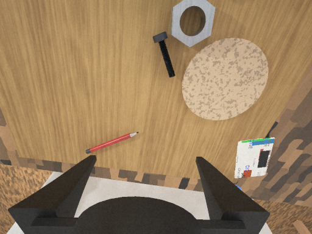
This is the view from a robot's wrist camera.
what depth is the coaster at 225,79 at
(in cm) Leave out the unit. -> 18.6
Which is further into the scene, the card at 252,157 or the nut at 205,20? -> card
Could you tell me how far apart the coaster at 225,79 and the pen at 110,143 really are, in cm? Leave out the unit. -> 18.4
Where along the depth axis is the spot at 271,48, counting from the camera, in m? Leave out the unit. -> 0.173
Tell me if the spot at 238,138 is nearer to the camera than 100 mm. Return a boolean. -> false
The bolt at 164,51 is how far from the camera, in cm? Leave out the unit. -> 16.6
